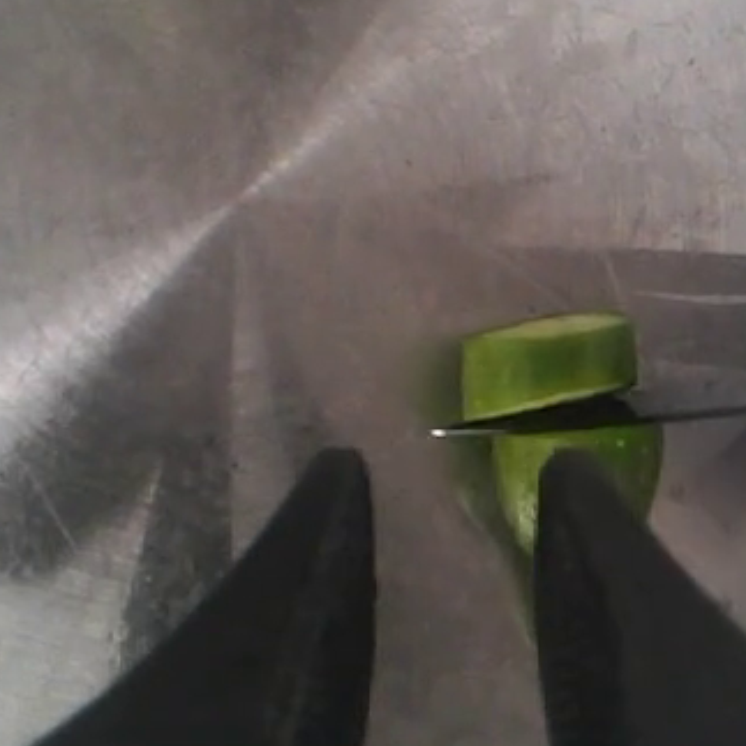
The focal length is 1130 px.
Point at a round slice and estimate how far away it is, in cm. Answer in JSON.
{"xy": [530, 363], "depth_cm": 15.7}
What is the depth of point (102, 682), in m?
0.075
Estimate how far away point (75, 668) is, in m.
0.153
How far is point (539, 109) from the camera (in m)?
0.189
